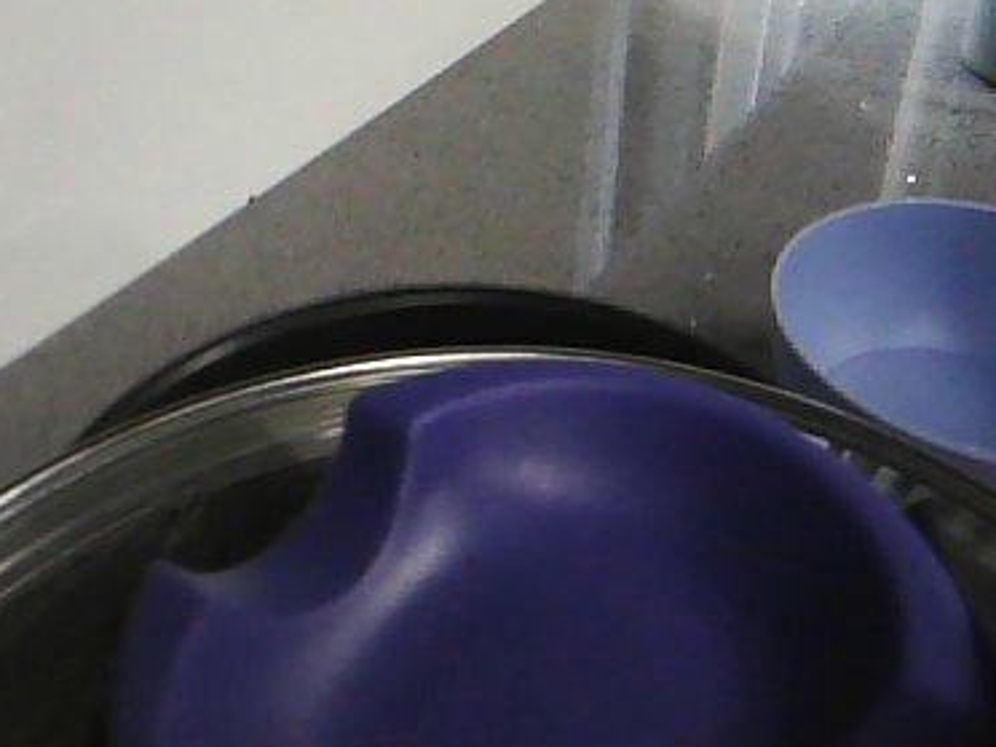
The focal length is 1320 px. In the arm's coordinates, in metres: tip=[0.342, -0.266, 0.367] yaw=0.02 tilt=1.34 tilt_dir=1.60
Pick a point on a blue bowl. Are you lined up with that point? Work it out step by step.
Blue bowl: at (994, 333)
Spot straight below the gripper: (542, 594)
Error right in the picture ≈ 0.182 m
Error up in the picture ≈ 0.331 m
Picture right, in the arm's axes = (cos(yaw), sin(yaw)) = (cos(0.02), sin(0.02)) = (1.000, 0.020)
Picture up, in the arm's axes = (-sin(yaw), cos(yaw)) = (-0.020, 1.000)
Move = error right × picture right + error up × picture up = 0.182 × (1.000, 0.020) + 0.331 × (-0.020, 1.000) = (0.175, 0.335) m
Goal = tip + move = (0.342, -0.266) + (0.175, 0.335) = (0.517, 0.069) m
Length of the move = √(0.175² + 0.335²) = 0.378 m
Lined up (within 0.02 m)? 0.378 ≥ 0.02, so no
